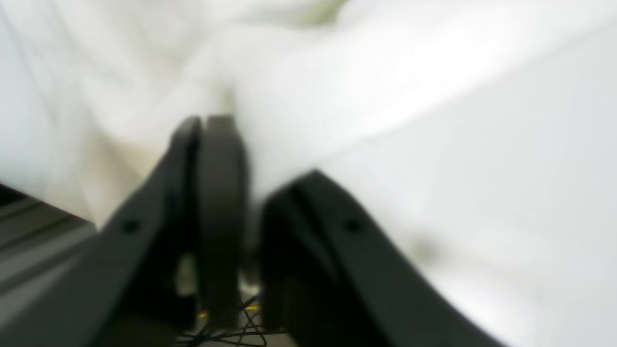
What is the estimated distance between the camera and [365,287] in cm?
7.5

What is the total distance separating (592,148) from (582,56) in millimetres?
24

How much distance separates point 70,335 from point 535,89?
0.431 ft

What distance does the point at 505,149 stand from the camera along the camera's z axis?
0.152 metres

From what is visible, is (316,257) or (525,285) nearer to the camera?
(316,257)

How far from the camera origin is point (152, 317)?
8.2 centimetres

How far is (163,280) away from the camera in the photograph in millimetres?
87

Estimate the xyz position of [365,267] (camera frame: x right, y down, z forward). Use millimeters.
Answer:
(8, 15, 81)

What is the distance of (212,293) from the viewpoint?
0.095 m

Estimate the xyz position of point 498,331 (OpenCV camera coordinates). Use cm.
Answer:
(5.8, 5.0, 16.7)

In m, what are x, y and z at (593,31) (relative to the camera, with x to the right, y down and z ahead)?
(0.070, -0.036, 0.137)

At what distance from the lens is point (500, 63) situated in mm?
144

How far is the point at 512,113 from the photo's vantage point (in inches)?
5.87

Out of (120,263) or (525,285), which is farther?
(525,285)

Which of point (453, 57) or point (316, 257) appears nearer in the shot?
point (316, 257)

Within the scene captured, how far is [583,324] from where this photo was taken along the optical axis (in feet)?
0.520

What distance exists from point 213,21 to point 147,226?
0.294 feet

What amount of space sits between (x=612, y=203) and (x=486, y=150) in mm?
34

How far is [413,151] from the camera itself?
161 mm

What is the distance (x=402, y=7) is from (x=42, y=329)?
114 mm

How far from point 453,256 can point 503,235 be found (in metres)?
0.016
